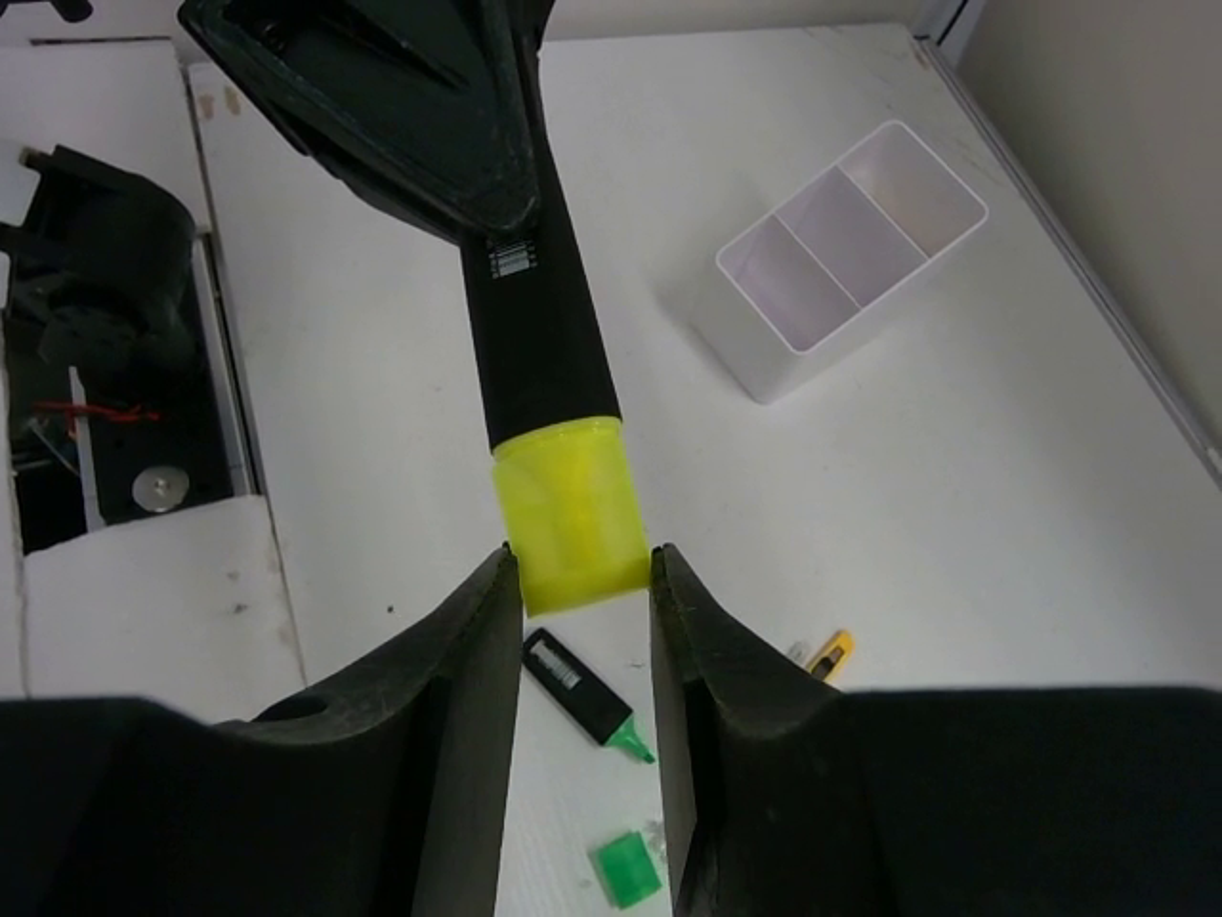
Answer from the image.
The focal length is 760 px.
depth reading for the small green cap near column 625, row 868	16 inches
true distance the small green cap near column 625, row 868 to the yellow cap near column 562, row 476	13 inches
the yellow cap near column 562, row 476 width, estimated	1 inch
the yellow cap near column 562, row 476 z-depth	6 inches
